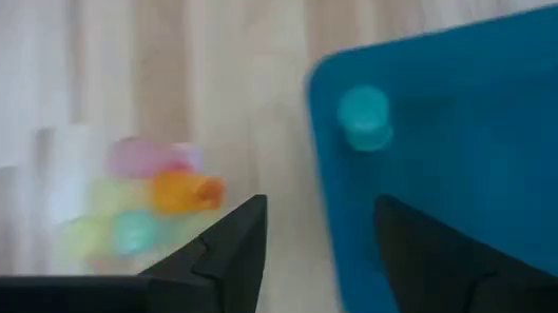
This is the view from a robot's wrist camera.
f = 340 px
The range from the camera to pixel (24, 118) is 11.1 in.
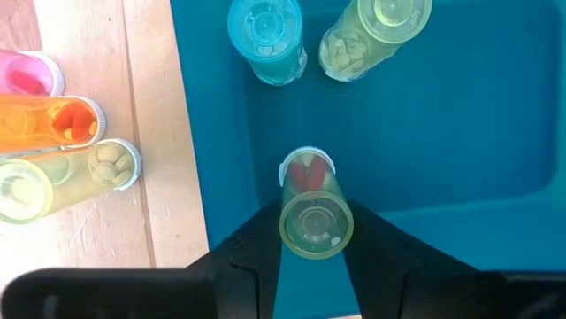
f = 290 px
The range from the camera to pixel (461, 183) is 6.2 in.
